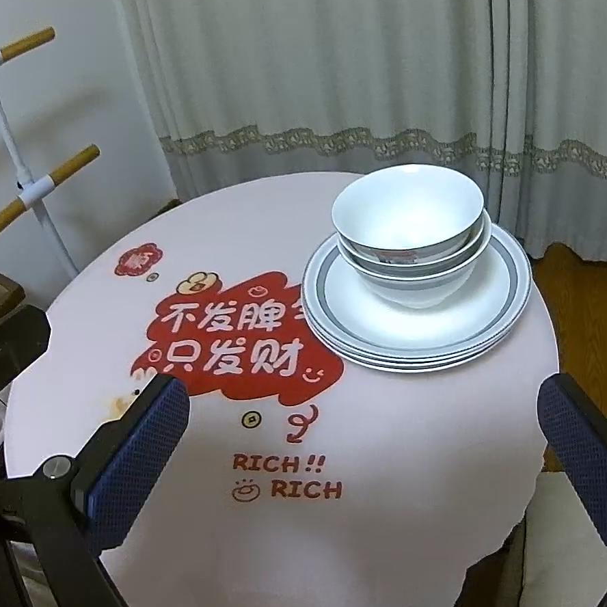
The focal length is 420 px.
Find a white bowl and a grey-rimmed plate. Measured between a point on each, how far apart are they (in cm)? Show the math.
White bowl: pixel (409, 214), depth ≈ 34.1 cm
Grey-rimmed plate: pixel (378, 331), depth ≈ 33.6 cm
Offset in the image plane ≈ 9.8 cm
Depth offset = 34.1 − 33.6 = 0.5 cm
Distance = √(offset in the image plane² + depth offset²) = √(9.8² + 0.5²) = 9.8 cm
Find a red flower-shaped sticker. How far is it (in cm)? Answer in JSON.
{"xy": [139, 260], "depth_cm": 49.5}
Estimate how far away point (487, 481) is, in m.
0.243
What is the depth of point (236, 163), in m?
1.603
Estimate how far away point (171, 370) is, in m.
0.348
